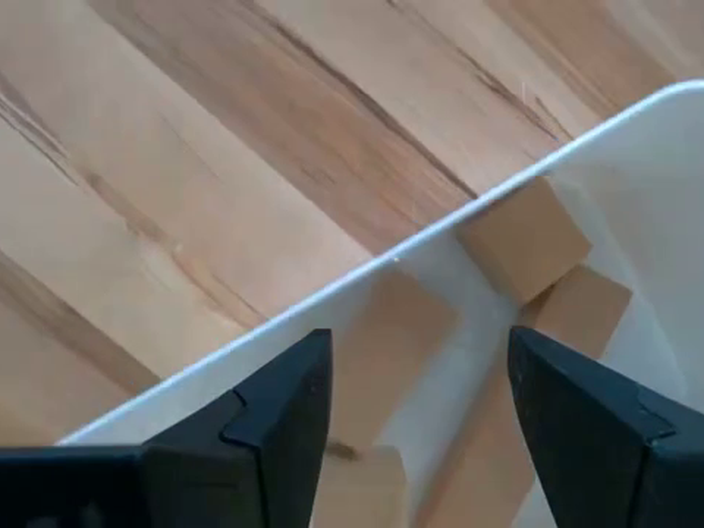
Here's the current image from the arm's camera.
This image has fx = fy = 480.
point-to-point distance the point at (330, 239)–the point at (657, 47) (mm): 151
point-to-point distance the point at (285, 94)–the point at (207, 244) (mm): 63
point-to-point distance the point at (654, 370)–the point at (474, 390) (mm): 77
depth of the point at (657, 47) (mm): 180
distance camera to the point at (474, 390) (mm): 188
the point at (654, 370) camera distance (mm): 189
